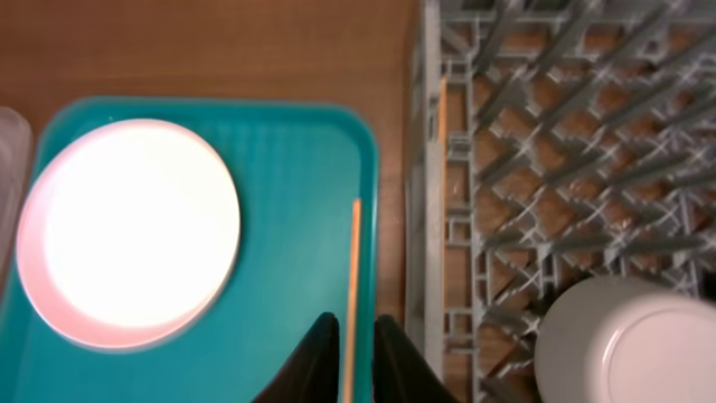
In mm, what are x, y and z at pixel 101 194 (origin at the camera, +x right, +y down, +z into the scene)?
(-223, -5, 316)

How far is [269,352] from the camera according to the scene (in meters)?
0.289

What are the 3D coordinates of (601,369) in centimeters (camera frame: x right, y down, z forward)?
(13.5, 9.3, 19.7)

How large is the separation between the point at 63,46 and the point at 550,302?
50.7 cm

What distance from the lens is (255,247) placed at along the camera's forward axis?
30.8 cm

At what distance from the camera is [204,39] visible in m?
0.355

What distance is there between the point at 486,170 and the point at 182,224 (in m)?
0.260

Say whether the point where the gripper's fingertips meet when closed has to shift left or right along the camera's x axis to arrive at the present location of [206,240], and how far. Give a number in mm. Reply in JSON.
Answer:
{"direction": "left", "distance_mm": 124}

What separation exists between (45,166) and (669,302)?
477 mm

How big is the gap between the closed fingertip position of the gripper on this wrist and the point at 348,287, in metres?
0.205

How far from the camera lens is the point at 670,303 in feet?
0.657

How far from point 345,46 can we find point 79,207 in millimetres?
278

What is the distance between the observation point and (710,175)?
27.6 centimetres

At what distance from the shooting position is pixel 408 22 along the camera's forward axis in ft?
1.139

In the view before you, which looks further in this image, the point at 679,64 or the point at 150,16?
the point at 150,16

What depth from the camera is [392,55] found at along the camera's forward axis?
1.121ft

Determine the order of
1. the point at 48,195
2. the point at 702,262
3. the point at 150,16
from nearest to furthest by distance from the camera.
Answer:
the point at 702,262 < the point at 48,195 < the point at 150,16

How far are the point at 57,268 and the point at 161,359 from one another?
0.120m

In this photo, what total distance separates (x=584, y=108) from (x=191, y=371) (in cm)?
39.6

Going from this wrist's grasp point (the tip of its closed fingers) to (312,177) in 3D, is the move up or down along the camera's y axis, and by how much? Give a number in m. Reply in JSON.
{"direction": "up", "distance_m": 0.054}

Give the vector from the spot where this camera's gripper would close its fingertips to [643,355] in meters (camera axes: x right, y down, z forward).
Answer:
(0.156, 0.049, 0.099)

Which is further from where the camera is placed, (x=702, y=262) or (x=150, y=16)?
(x=150, y=16)

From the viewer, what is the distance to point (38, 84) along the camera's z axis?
0.353 metres

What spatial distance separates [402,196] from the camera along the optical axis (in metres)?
0.313

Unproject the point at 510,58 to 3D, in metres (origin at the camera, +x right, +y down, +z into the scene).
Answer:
(0.138, -0.125, 0.320)

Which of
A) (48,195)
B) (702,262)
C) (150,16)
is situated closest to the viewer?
(702,262)

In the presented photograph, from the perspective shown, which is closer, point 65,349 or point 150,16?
point 65,349
